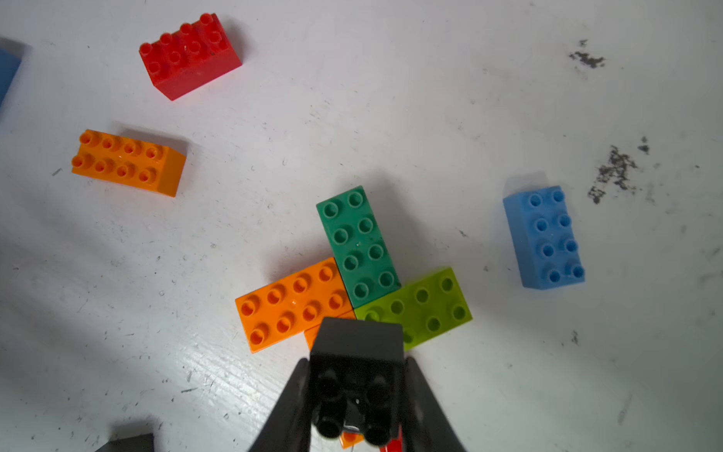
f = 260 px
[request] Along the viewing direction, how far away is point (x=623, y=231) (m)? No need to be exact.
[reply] About 0.20 m.
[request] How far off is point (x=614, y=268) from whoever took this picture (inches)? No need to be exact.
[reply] About 8 in.
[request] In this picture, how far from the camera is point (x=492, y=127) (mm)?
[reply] Roughly 210 mm from the viewpoint.
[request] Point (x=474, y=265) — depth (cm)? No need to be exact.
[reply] The camera is 20 cm from point (x=474, y=265).
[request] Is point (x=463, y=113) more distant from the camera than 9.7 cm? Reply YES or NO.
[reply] YES
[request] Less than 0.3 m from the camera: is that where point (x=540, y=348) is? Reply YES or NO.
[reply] YES
